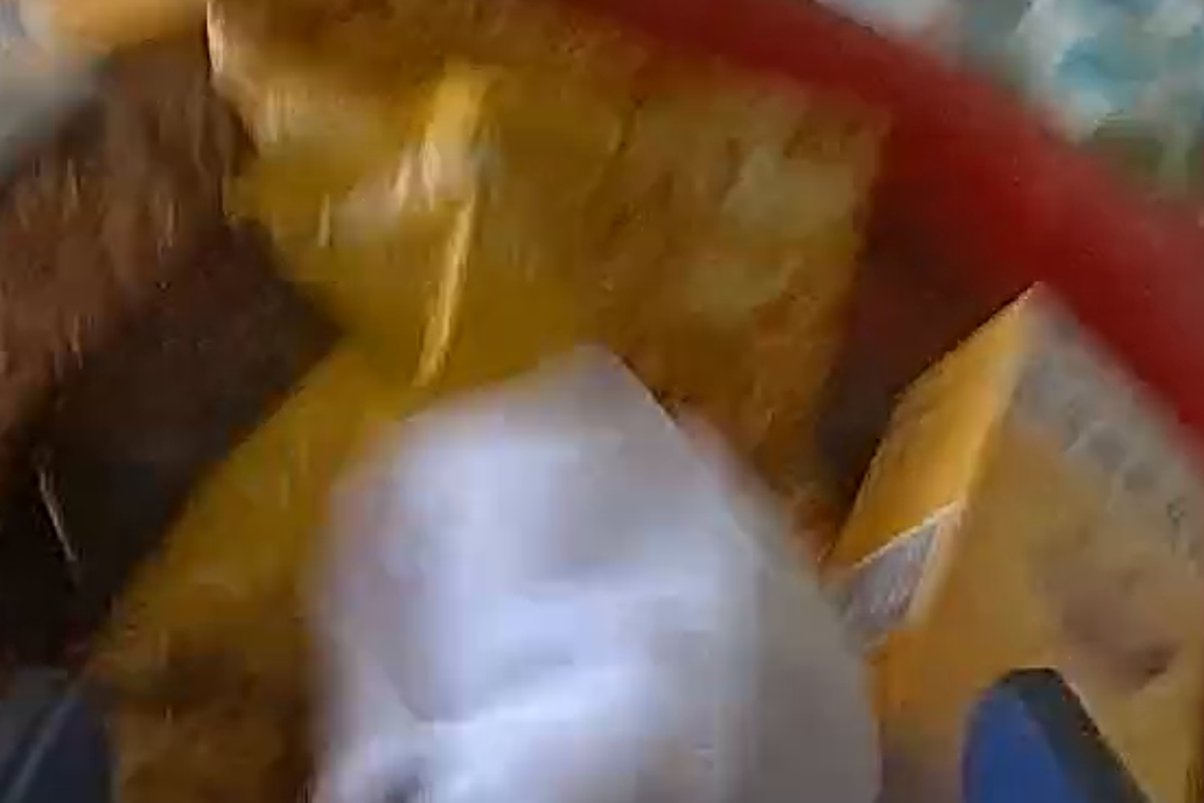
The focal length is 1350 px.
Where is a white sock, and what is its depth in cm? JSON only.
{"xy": [594, 697], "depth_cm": 12.0}
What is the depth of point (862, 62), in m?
0.255
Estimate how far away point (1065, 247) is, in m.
0.238
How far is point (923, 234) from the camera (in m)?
0.259
